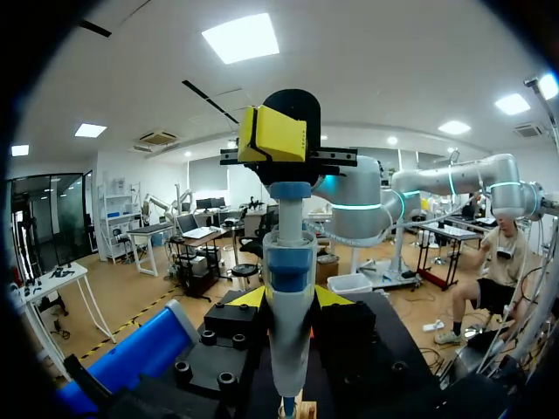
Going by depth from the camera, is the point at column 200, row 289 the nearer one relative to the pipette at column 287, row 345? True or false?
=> False.
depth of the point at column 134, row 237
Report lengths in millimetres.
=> Looks like 2382 mm.
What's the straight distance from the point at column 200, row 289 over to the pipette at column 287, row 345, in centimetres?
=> It comes to 246.4 cm.
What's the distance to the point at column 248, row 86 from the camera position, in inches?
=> Somewhere near 76.3 in.
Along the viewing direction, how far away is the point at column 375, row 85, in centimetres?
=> I'd say 178.6 cm.
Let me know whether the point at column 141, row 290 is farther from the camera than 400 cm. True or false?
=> False.
